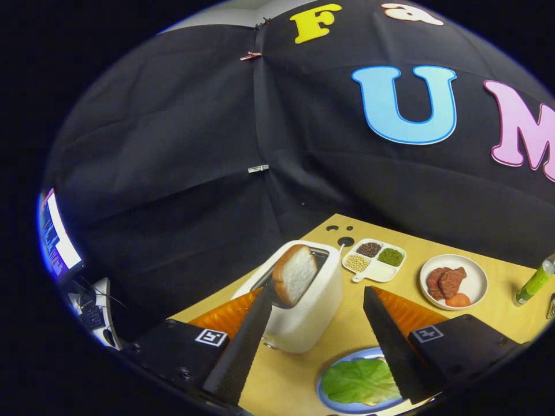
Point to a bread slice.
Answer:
(294,274)

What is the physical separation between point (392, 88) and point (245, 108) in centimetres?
67.0

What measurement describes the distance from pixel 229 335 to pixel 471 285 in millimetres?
541

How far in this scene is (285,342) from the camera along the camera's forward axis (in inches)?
8.20

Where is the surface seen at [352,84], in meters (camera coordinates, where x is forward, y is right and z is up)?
(0.480, 0.223, 0.498)

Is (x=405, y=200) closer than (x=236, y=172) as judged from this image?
Yes

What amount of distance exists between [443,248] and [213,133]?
1012 millimetres

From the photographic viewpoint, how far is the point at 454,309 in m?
0.207

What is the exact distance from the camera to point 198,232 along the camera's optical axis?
775mm

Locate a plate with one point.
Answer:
(348,407)

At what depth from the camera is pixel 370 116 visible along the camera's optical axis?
494 mm

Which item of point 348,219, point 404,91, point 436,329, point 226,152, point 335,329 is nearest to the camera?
point 436,329

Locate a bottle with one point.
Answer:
(537,277)

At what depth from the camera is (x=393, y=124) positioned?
44.8 cm

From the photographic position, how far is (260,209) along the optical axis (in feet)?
3.126

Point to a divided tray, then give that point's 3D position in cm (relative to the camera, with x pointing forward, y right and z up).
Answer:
(374,259), at (43.9, 25.4, -16.0)

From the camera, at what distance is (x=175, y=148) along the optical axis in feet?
2.146

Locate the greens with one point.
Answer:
[360,382]

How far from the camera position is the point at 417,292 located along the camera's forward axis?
0.313m

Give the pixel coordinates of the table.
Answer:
(499,283)

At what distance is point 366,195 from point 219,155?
0.641 metres

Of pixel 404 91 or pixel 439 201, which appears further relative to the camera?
pixel 439 201

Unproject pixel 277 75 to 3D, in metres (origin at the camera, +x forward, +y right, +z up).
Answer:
(0.713, -0.052, 0.739)
